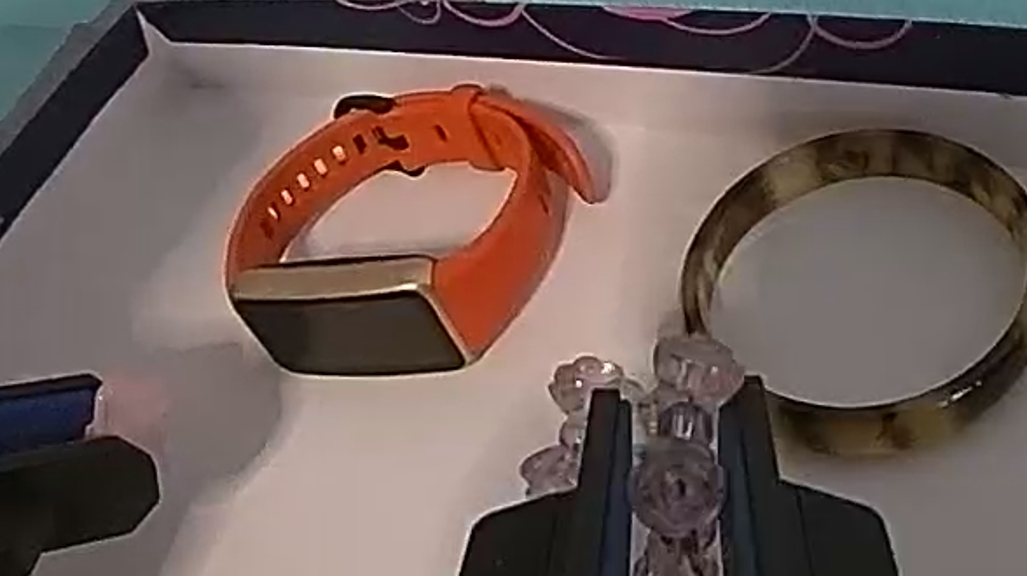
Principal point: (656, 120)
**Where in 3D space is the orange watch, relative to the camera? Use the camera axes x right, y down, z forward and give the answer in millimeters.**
[-59, 28, 179]

